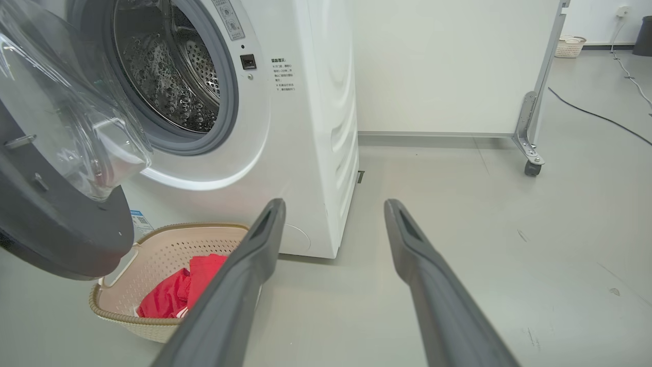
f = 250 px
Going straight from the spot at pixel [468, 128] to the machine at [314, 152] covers 73 cm.
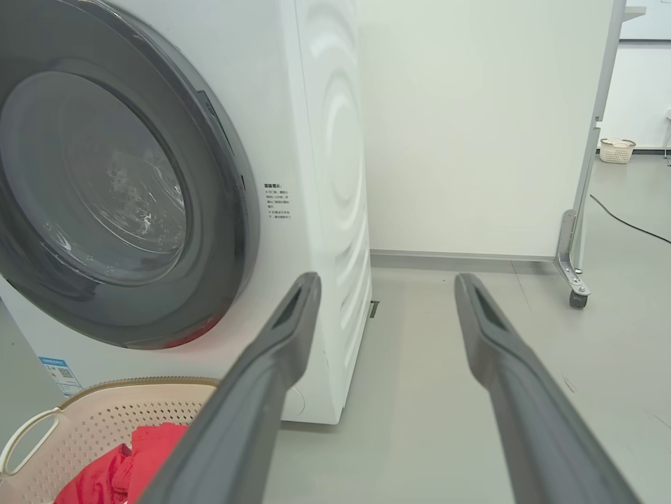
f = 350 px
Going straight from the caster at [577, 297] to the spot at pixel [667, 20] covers 250 cm.
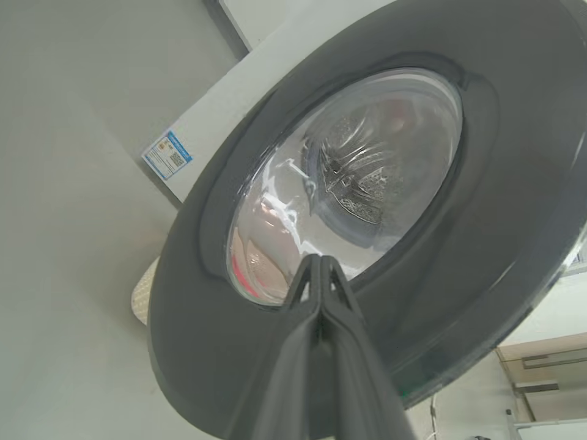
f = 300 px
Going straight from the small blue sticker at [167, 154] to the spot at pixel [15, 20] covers 31 cm.
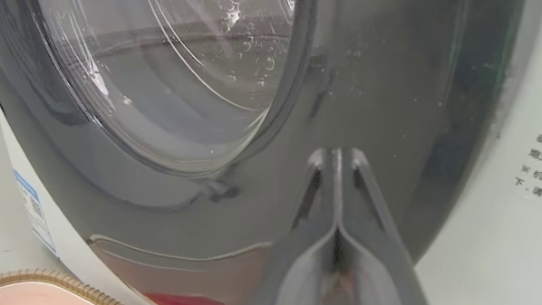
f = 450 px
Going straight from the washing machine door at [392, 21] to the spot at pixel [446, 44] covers 2 cm.
